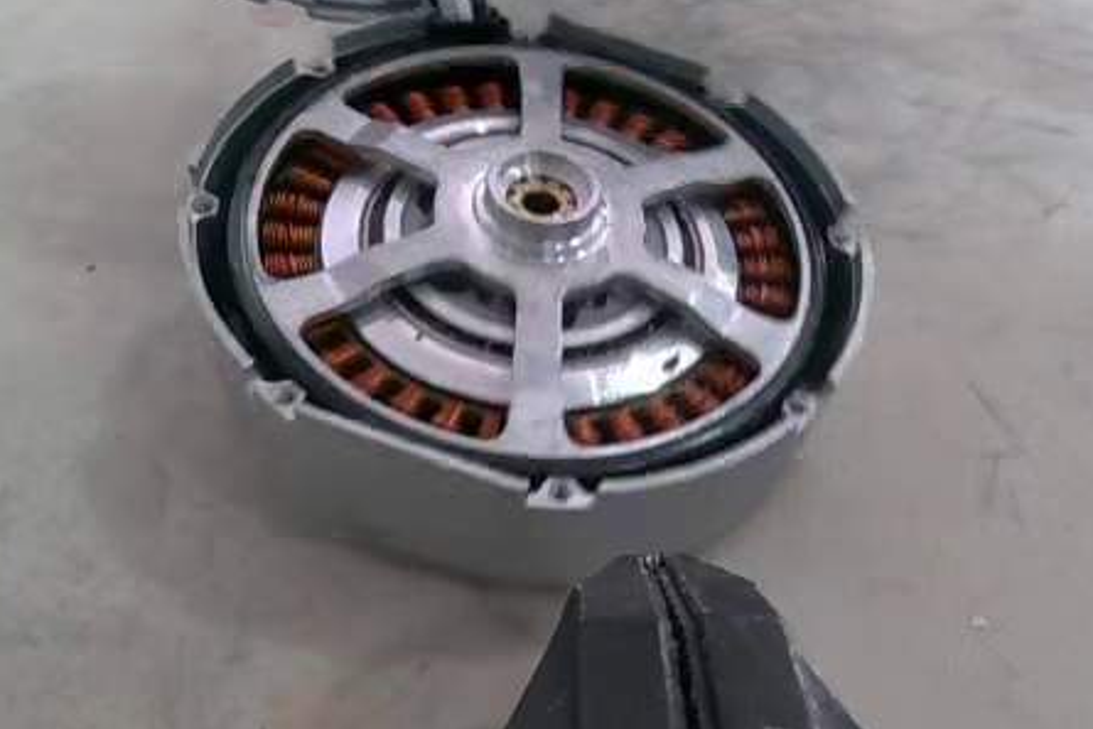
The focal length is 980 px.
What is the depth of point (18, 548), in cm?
12.2
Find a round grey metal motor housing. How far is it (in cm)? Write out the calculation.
Location: (531, 290)
Endpoints: (193, 190), (819, 399)
Size in the image = sqrt((819 - 193)^2 + (399 - 190)^2) = 660 px
Actual size ≈ 8.4 cm
Depth = focal length * actual size / size in the image = 980 * 8.4 / 660 = 12.5 cm
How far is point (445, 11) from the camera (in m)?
0.146
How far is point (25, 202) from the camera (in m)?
0.160
